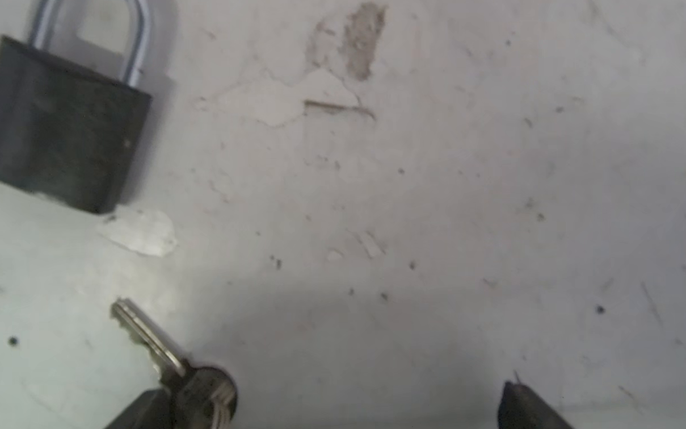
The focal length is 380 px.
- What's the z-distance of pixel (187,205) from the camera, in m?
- ~0.095 metres
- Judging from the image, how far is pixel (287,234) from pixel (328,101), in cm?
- ~3.3 centimetres
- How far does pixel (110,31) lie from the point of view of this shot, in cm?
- ~8.9 centimetres
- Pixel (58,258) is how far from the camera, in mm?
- ~94 millimetres
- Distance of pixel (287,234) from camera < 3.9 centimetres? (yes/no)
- no
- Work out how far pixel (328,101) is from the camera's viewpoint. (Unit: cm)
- ~9.4 centimetres
